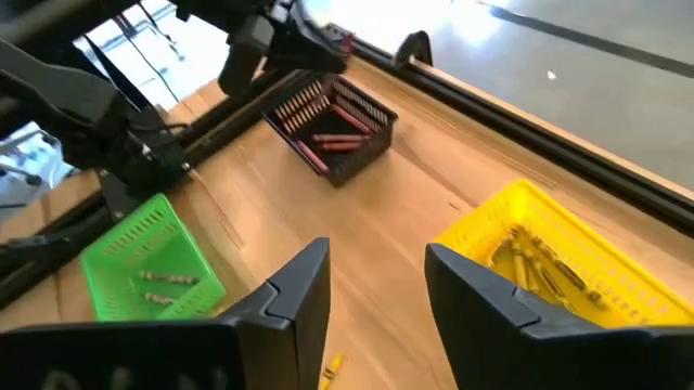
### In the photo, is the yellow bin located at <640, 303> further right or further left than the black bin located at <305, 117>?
right

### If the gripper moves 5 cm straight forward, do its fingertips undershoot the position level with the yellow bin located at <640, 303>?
Yes

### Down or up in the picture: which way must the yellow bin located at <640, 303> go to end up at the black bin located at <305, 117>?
up

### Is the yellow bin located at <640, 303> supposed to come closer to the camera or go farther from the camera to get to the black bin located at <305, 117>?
farther

